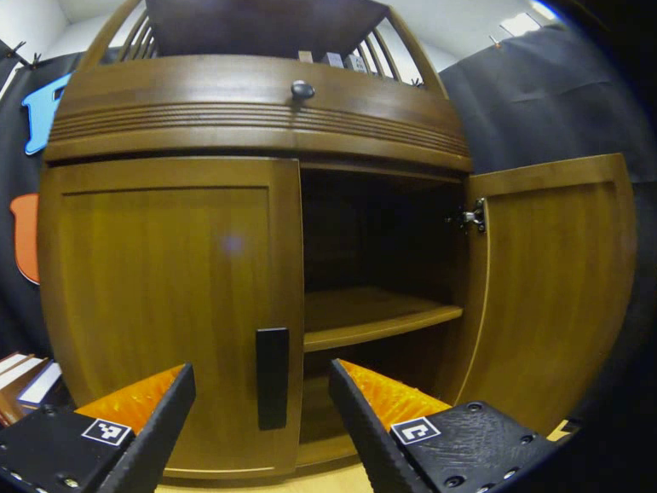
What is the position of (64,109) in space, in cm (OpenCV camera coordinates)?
(-27.1, -17.6, 15.0)

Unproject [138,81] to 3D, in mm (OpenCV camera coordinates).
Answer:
(-191, -209, 189)

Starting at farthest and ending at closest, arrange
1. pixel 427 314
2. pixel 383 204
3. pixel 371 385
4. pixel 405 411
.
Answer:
1. pixel 383 204
2. pixel 427 314
3. pixel 371 385
4. pixel 405 411

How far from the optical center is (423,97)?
34.4 centimetres

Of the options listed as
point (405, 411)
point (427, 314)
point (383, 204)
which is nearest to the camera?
point (405, 411)

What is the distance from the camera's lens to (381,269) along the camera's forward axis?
0.632m

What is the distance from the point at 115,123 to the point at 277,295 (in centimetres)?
25.9

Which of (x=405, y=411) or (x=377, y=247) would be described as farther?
(x=377, y=247)

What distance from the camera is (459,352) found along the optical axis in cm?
37.8

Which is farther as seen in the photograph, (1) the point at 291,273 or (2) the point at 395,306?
(2) the point at 395,306

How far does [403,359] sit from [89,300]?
559 mm

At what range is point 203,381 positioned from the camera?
0.733ft

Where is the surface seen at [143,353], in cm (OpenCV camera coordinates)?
(-17.1, 12.1, 19.9)

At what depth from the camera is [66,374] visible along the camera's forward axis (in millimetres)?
157

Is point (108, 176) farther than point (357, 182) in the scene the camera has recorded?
No

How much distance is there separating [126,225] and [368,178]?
0.295 metres

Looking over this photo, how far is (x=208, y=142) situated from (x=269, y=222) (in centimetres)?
10.6

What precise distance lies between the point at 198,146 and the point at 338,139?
0.149m

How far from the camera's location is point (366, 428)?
0.284 ft

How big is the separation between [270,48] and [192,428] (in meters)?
0.935

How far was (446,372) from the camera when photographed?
398 mm

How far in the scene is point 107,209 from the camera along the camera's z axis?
18.3 centimetres

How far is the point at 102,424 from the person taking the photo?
51mm
